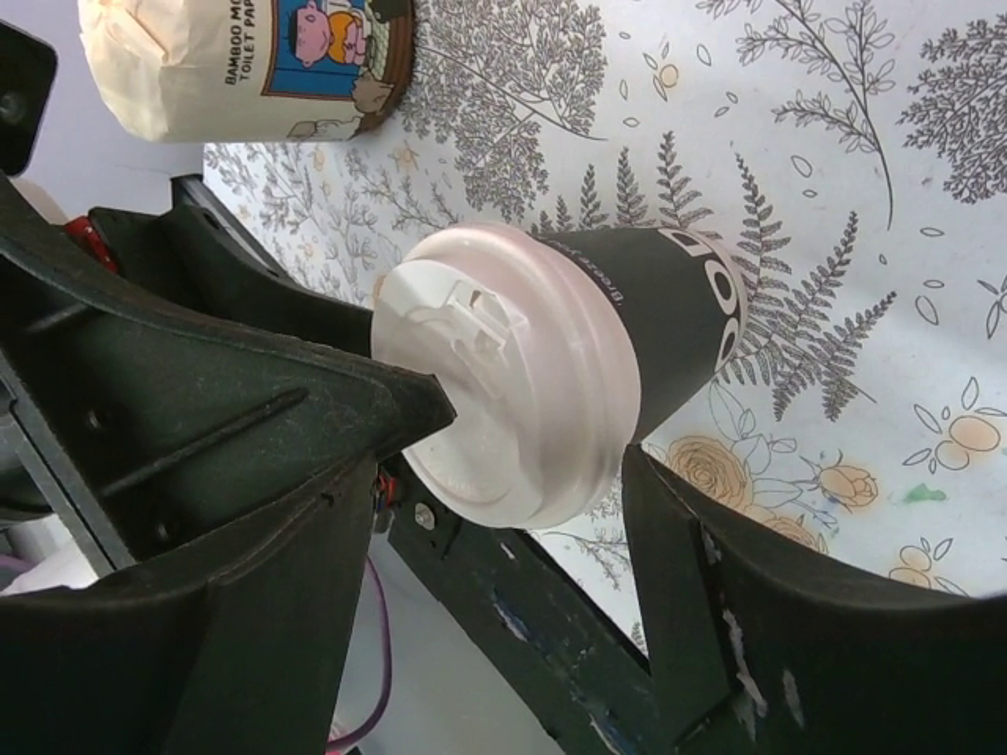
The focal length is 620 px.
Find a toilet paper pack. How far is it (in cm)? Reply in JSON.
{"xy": [235, 63], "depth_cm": 24.5}
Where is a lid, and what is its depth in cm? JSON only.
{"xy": [512, 370], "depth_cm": 14.4}
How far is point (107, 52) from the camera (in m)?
0.251
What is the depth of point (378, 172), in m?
0.354
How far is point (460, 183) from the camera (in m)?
0.311
